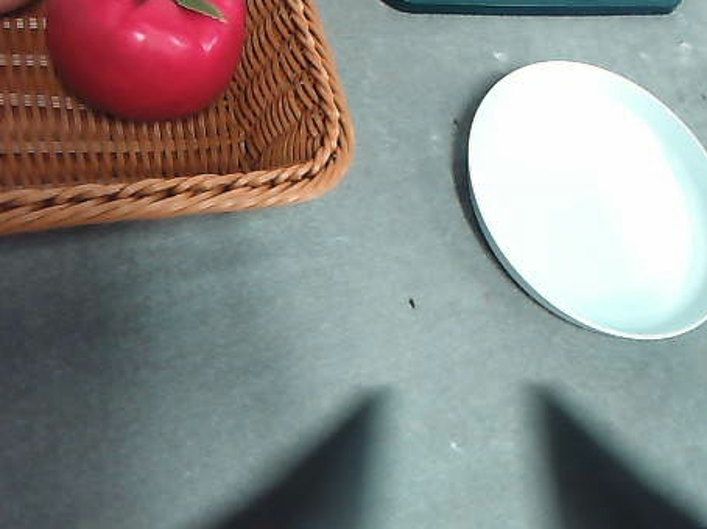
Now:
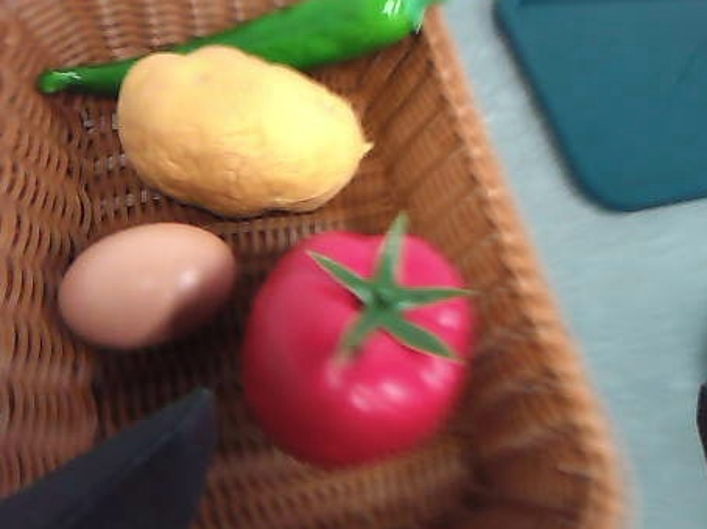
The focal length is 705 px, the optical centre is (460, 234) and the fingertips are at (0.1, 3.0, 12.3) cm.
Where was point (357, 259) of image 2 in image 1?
out of view
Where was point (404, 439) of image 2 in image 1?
[182, 82]
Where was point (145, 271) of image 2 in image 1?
out of view
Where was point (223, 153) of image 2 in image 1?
out of view
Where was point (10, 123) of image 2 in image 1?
out of view
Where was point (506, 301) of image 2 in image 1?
[284, 17]
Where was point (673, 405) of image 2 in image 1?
[429, 151]
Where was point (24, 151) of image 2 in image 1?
out of view
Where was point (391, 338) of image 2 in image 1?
[173, 1]
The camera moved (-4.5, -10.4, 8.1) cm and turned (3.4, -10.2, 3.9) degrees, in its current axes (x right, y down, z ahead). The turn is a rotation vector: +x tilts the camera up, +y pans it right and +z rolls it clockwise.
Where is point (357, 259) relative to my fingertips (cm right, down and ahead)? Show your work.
Same point in image 1: out of view, so can't triangulate
Depth ≈ 24.2 cm
Right of the camera = (x - centre x) * depth / focal length = (357 - 460) * 24.2 / 705 = -3.5 cm
Down from the camera = (y - centre y) * depth / focal length = (259 - 234) * 24.2 / 705 = 0.9 cm
From the fingertips = (right, down, depth) - fingertips = (-3.5, 0.9, 24.2) - (0.1, 3.0, 12.3) = (-3.6, -2.1, 11.9) cm
Between the fingers? no
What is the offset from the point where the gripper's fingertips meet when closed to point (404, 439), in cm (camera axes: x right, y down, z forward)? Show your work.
Same point in image 1: (182, 82)
Lens distortion: small
With the camera's turn undone = (182, 82) rotated by (-3.4, 10.2, -3.9) degrees = (313, 146)
Parallax in y = 146 - 439 = -293 px
Pixels from centre = 146 - 234 = -88 px
Depth = (focal length * move down - pixels from centre * move ahead) / parallax = (705 * (-10.4) - (-88) * 8.1) / (-293) = (-7332 - (-712.8)) / (-293) = -6619.2 / (-293) = 22.6 cm
Right of the camera = (x - centre x) * depth / focal length = (404 - 460) * 22.6 / 705 = -1.8 cm
Down from the camera = (y - centre y) * depth / focal length = (439 - 234) * 22.6 / 705 = 6.6 cm
From the fingertips = (right, down, depth) - fingertips = (-1.8, 6.6, 22.6) - (0.1, 3.0, 12.3) = (-1.9, 3.6, 10.3) cm
Between the fingers? no
